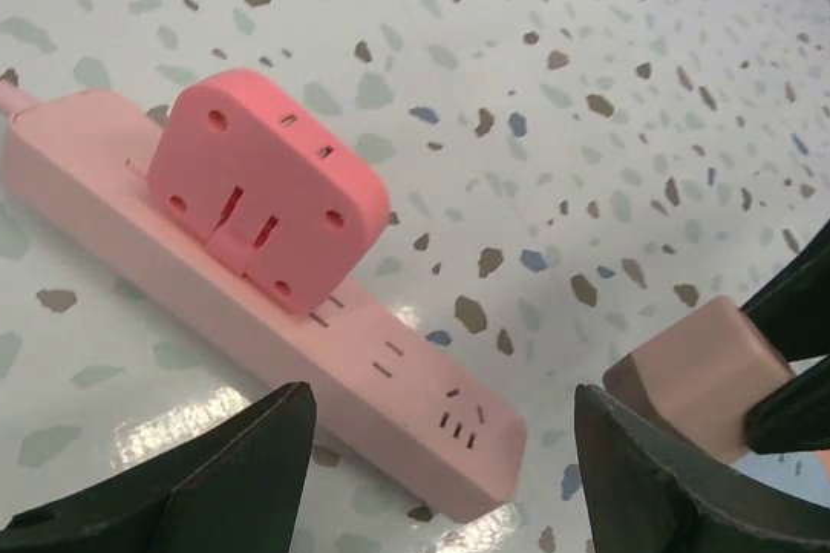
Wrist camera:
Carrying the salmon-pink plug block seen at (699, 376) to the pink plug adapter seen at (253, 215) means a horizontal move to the left in the frame.
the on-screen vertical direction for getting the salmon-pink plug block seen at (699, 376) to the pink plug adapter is up
